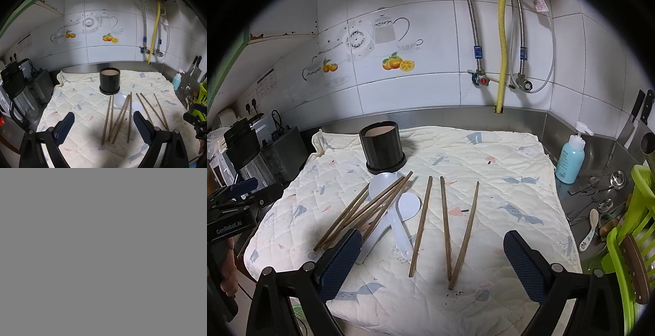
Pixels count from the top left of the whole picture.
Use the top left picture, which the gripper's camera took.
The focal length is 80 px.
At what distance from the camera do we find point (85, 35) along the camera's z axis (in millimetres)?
385

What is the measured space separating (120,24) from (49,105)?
624 mm

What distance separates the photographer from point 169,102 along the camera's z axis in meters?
0.323

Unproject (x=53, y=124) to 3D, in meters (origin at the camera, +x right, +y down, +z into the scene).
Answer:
(-0.211, 0.146, 0.265)

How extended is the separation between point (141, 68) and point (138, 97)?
279mm

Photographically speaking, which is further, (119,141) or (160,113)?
(160,113)

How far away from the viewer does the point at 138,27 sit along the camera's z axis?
37.6 centimetres

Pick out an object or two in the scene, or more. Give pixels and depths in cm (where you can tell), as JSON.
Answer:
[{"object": "black utensil holder", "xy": [109, 80], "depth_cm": 36.2}, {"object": "quilted cloth", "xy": [77, 98], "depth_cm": 39.7}, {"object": "appliance", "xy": [38, 85], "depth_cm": 30.0}, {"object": "blender", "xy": [16, 93]}]

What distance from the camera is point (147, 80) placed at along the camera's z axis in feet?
1.659

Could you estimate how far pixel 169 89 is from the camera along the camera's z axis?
0.396m

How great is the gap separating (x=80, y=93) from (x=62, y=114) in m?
0.152

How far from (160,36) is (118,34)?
1.078 feet

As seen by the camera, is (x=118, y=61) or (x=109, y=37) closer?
(x=109, y=37)

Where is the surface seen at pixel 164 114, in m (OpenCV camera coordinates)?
(0.282, 0.115, 0.273)

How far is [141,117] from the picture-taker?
0.286ft

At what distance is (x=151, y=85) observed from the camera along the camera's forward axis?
45.9 cm

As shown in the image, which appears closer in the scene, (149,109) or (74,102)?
(149,109)

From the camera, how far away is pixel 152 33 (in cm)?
39.0
